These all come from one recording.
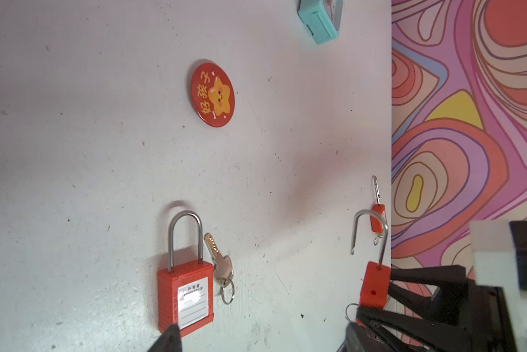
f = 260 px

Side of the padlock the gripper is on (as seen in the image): right
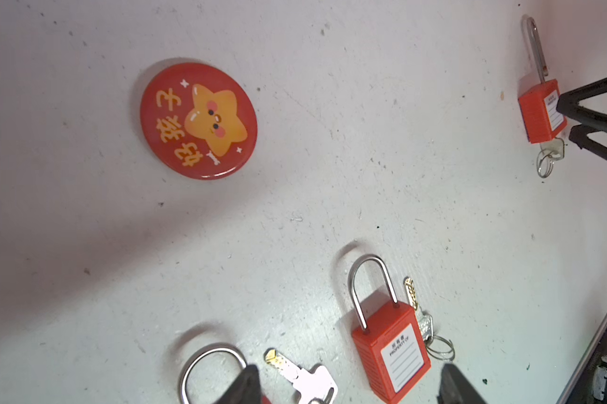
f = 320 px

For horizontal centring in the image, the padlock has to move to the left.
